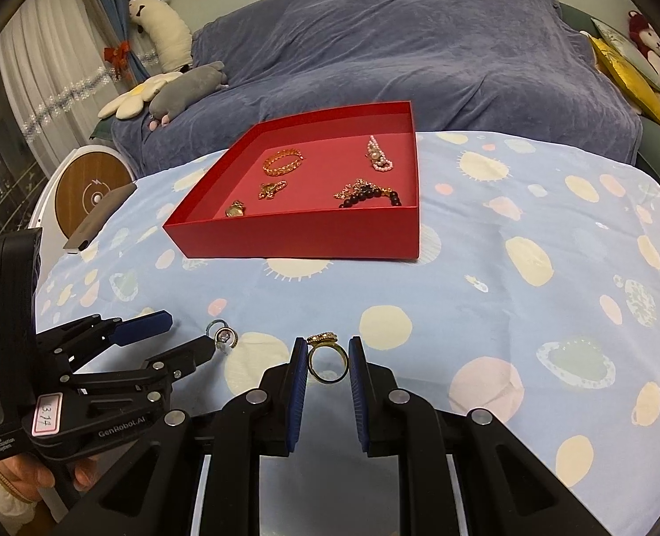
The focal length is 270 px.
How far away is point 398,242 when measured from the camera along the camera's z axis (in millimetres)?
188

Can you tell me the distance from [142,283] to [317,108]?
71.8cm

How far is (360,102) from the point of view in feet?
2.275

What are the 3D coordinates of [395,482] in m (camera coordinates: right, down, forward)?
(0.036, 0.115, 0.109)

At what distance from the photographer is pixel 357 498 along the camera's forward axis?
4.22 inches

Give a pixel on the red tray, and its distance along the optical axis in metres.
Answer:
(300, 235), 0.206 metres

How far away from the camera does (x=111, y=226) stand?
0.407m

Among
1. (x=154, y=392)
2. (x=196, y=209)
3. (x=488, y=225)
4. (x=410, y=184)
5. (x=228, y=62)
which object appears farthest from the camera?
(x=228, y=62)

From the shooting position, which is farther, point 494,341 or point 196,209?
point 196,209

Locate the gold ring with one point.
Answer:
(326, 361)

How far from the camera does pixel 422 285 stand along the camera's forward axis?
18.8 cm

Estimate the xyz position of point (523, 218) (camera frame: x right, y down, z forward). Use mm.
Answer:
(180, -48, 205)

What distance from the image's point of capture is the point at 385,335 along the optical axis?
6.72 inches

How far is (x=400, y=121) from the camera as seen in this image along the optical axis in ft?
1.075

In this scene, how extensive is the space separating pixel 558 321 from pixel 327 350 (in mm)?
168

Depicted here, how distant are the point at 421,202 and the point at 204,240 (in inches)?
8.27

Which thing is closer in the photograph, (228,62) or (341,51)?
(341,51)

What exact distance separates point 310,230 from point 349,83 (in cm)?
71.9

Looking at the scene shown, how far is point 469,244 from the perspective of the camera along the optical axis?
0.662ft
